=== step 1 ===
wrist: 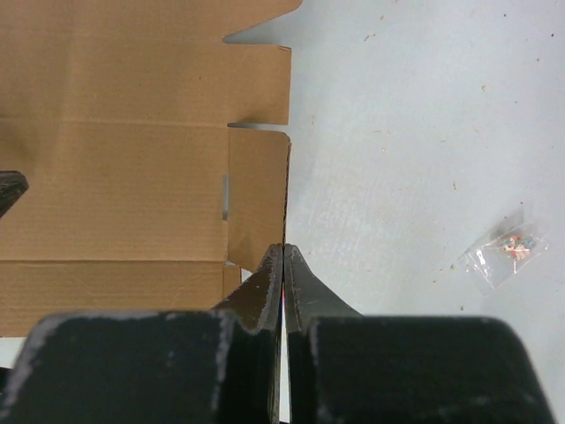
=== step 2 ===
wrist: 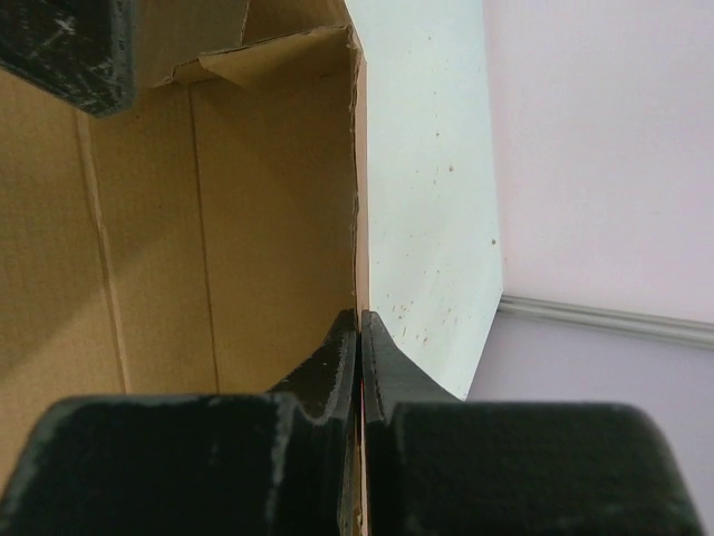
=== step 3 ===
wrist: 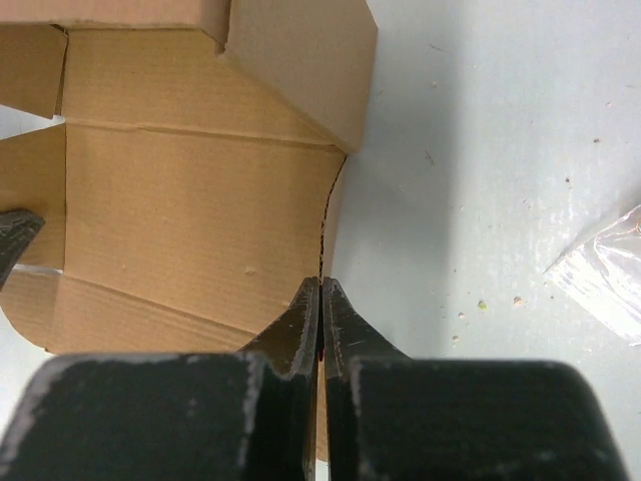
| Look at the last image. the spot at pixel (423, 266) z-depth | 16.2 centimeters |
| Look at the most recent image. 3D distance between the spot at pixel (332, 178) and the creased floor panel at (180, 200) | 8.4 centimeters |
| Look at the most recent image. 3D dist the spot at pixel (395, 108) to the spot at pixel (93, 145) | 16.9 centimeters |
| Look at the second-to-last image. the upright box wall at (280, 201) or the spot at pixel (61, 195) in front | The spot at pixel (61, 195) |
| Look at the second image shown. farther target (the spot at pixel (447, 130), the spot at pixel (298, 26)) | The spot at pixel (447, 130) |
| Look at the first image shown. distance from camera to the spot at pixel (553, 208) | 26.1 centimeters |
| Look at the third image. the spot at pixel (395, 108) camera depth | 16.0 centimeters |
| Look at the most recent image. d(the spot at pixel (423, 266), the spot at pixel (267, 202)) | 7.7 centimeters |
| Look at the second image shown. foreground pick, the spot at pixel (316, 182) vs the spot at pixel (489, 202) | The spot at pixel (316, 182) |
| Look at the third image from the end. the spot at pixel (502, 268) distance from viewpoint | 26.3 centimeters |
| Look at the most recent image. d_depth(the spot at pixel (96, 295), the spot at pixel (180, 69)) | 3.0 centimeters |
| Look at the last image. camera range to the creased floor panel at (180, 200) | 20.2 centimeters |
